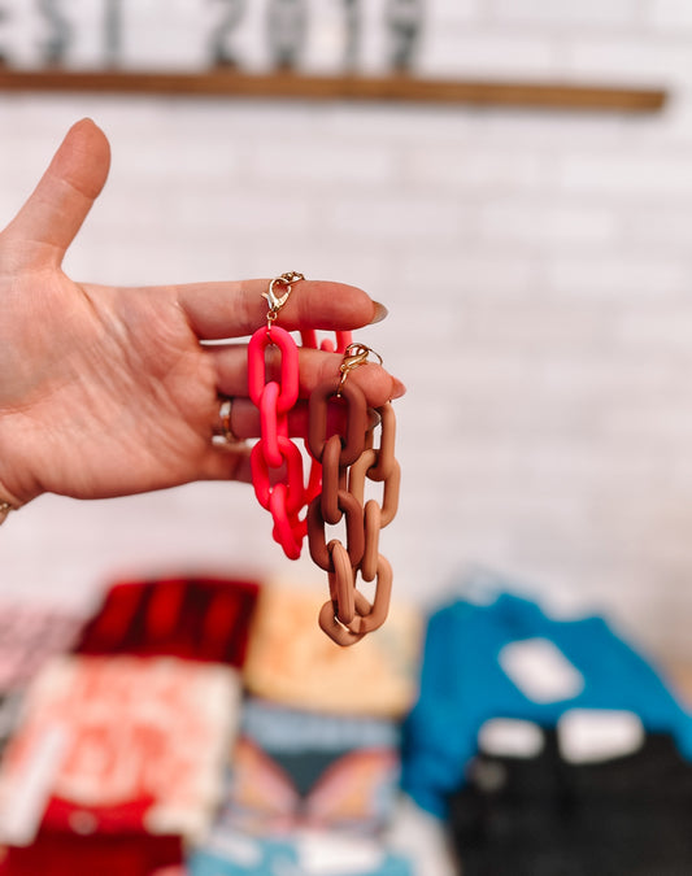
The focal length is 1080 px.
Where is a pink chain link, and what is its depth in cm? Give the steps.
Pixel: (274, 426)
Edges: (282, 275), (290, 558)
Size in the image = √((290 − 282)² + (558 − 275)²) = 283 px
Physical size ≈ 11.1 cm
Depth = focal length × physical size / size in the image = 1080 × 11.1 / 283 = 42.4 cm
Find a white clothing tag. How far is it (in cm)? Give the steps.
Pixel: (540, 670)
Edges: (503, 648), (580, 692)
Size in the image = √((580 − 503)² + (692 − 648)²) = 89 px
Physical size ≈ 7.2 cm
Depth = focal length × physical size / size in the image = 1080 × 7.2 / 89 = 87.4 cm
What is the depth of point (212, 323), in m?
0.471
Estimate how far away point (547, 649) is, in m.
0.902
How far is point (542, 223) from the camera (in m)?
0.865
